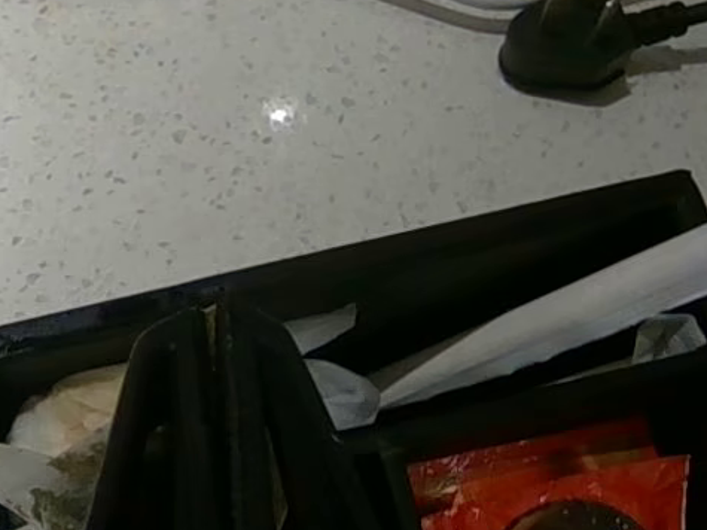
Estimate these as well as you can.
Operator: camera to the surface at (496, 146) distance pls
Use millimetres. Format: JSON
Robot: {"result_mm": 339}
Operator: Need depth of the surface at (578, 230) from the camera. Use millimetres. Format: JSON
Robot: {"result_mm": 216}
Operator: the depth at the surface at (183, 30) in millimetres? Format: JSON
Robot: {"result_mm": 331}
